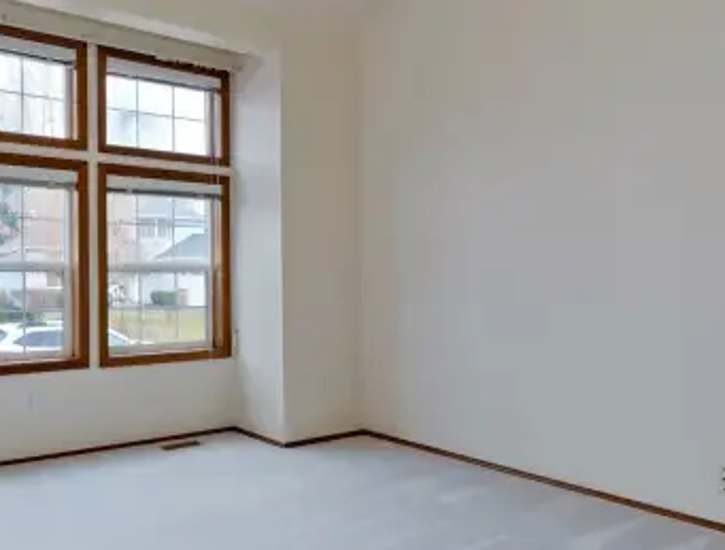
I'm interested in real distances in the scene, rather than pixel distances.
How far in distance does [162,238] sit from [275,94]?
1.23 m

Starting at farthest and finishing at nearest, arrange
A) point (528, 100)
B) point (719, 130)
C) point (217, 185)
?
point (217, 185)
point (528, 100)
point (719, 130)

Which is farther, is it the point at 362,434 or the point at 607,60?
the point at 362,434

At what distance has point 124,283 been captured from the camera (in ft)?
14.7

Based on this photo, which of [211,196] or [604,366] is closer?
[604,366]

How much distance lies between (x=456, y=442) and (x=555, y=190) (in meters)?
1.63

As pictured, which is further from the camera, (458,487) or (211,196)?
(211,196)

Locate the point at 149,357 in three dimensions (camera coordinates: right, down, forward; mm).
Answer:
(-1432, 556, 4539)

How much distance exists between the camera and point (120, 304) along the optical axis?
4.46m

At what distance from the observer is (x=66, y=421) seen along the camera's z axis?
4.11 m

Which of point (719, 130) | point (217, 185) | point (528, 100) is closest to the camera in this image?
point (719, 130)

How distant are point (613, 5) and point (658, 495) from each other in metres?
2.39

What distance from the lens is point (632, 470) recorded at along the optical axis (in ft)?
12.2

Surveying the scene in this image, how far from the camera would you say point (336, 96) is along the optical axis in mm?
4907

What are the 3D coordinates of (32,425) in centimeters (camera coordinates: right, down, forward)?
(-198, 91, 395)

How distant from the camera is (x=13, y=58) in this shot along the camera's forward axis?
3.95 m

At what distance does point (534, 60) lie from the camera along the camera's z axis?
4.05 meters

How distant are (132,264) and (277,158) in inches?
47.0

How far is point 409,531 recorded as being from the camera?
315 cm

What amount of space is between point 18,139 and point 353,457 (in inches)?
110

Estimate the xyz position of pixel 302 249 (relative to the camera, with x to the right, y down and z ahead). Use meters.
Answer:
(-0.42, -0.17, 4.70)

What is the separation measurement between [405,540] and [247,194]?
2.65 metres

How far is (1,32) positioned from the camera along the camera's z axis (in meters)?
3.81
